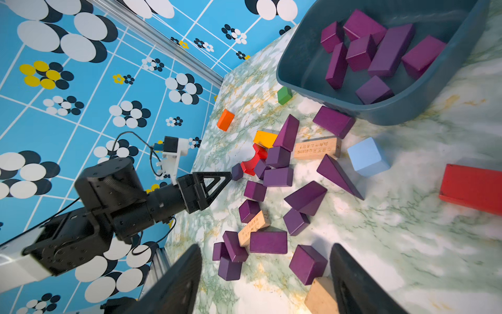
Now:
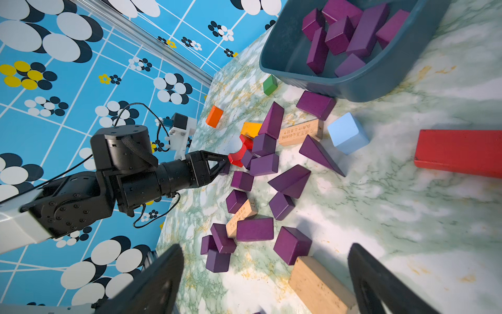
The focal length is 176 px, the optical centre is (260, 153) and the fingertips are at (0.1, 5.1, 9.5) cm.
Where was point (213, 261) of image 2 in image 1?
[226, 269]
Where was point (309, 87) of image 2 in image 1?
[327, 103]
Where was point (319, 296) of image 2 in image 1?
out of view
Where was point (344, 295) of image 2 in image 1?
out of view
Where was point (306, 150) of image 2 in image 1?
[324, 170]
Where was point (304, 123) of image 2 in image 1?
[322, 140]
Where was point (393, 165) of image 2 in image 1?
[415, 195]
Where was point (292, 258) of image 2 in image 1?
[309, 278]
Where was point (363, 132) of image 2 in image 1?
[384, 156]
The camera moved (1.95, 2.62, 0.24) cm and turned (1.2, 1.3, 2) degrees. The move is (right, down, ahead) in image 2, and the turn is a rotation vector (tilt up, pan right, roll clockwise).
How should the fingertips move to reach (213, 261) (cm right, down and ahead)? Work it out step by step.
Same point in image 1: (226, 269)
Lens distortion: small
Corrected for the turn = (226, 269) rotated by (-1.2, -1.3, -2) degrees = (226, 276)
Disparity in y = 276 - 261 = 15 px
Pixels from centre = 276 - 153 = 123 px
Depth = (focal length * move down - pixels from centre * move ahead) / disparity = (176 * 2.62 - 123 * 0.24) / 15 = (461.12 - 29.52) / 15 = 431.6 / 15 = 28.8 cm
Right of the camera ~ -7.8 cm
Down from the camera ~ 16.6 cm
Offset = (right, down, depth) - fingertips = (-7.8, 16.6, 28.8) - (0.1, 5.1, 9.5) = (-7.9, 11.5, 19.3) cm
Would the fingertips close on that exact spot? no
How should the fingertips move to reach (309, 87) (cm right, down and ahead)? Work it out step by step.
Same point in image 1: (327, 103)
Lens distortion: small
Corrected for the turn = (327, 103) rotated by (-1.2, -1.3, -2) degrees = (320, 105)
Disparity in y = 105 - 87 = 18 px
Pixels from centre = 105 - 153 = -48 px
Depth = (focal length * move down - pixels from centre * move ahead) / disparity = (176 * 2.62 - (-48) * 0.24) / 18 = (461.12 - (-11.52)) / 18 = 472.64 / 18 = 26.3 cm
Right of the camera ~ 7.2 cm
Down from the camera ~ -9.3 cm
Offset = (right, down, depth) - fingertips = (7.2, -9.3, 26.3) - (0.1, 5.1, 9.5) = (7.1, -14.4, 16.8) cm
Would the fingertips close on that exact spot? no
